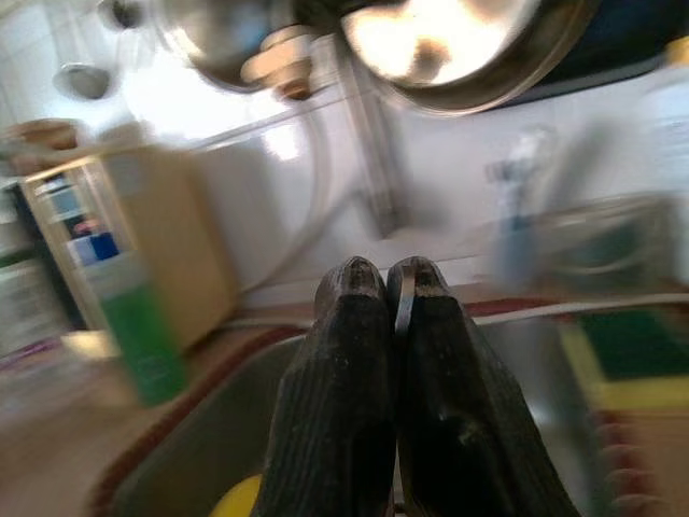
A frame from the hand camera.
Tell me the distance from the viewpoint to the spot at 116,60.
0.644 meters
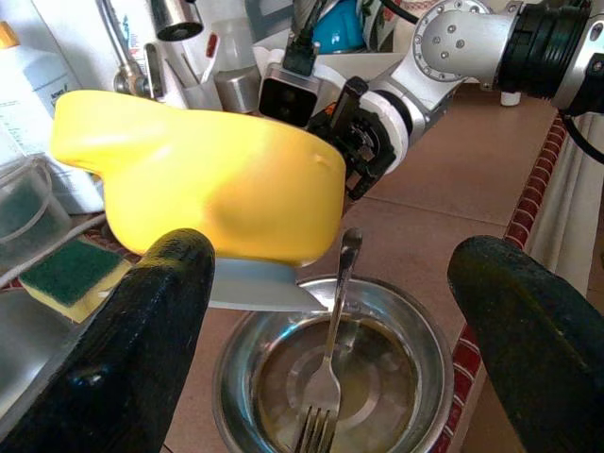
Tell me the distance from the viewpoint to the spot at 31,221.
0.415 meters
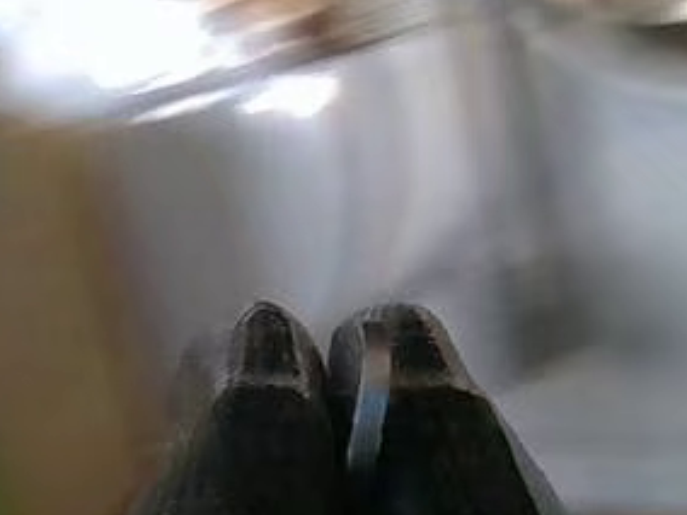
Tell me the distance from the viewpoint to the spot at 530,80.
0.508 meters
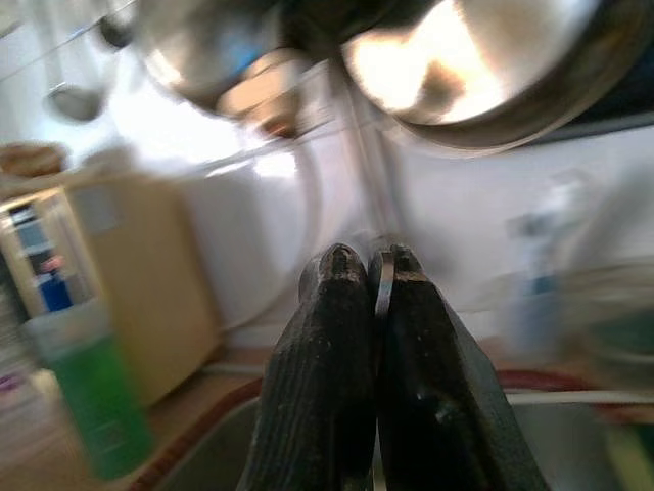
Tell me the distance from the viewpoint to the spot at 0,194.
0.469 meters
